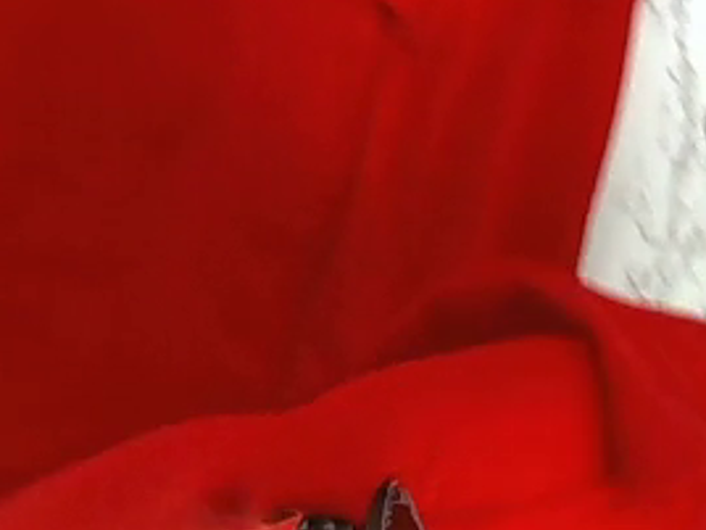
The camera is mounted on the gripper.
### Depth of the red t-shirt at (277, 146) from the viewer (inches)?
11.6 in

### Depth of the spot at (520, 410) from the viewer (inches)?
6.8 in

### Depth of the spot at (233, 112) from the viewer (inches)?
11.3 in

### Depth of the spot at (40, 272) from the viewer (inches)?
10.6 in

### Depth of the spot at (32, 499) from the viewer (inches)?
9.7 in

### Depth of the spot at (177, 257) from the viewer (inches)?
11.4 in

